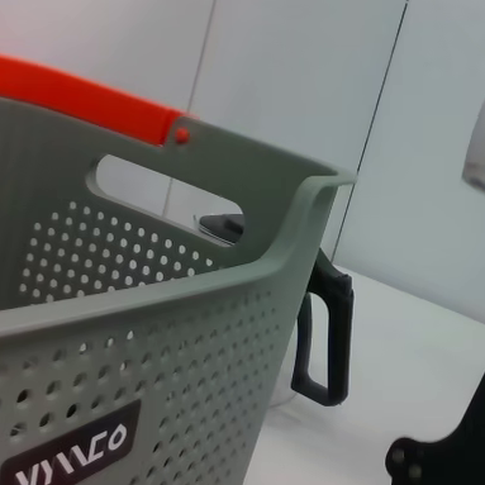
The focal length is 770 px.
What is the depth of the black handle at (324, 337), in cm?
53.2
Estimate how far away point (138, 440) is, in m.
0.27
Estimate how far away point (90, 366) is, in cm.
23.4
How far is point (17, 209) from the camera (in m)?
0.47
